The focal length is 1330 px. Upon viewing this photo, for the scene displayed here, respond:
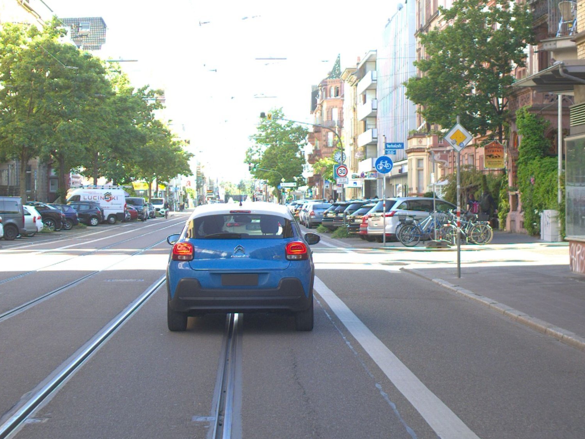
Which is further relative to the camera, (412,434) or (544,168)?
(544,168)

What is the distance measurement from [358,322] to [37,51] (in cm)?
4651

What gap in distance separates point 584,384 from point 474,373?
1.02m

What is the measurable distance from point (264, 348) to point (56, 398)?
11.6 ft

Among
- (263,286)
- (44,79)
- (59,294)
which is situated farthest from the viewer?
(44,79)

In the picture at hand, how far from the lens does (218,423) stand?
9146mm

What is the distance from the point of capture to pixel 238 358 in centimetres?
1316

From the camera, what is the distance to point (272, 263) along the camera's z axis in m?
14.6

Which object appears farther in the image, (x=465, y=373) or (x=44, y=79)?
(x=44, y=79)

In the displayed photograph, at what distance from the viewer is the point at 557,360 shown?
1317cm

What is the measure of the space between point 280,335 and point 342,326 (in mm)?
1264

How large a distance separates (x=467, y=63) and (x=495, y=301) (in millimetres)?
33268

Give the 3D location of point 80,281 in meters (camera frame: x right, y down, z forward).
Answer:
(-3.99, 1.16, 24.95)

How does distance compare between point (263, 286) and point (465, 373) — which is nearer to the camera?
point (465, 373)

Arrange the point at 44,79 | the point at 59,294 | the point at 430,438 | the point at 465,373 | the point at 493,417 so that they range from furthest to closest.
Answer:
the point at 44,79 > the point at 59,294 > the point at 465,373 > the point at 493,417 > the point at 430,438

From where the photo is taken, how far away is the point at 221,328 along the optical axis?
51.8 feet

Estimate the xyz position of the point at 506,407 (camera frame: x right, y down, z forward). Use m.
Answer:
(1.61, 1.41, 10.06)

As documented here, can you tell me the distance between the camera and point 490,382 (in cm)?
1144

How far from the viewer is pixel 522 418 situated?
953cm

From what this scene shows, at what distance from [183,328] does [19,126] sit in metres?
46.0

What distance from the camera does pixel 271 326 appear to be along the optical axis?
15.9m

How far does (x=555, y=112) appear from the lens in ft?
160

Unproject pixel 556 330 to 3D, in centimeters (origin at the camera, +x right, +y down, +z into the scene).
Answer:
(318, 132, 1610)
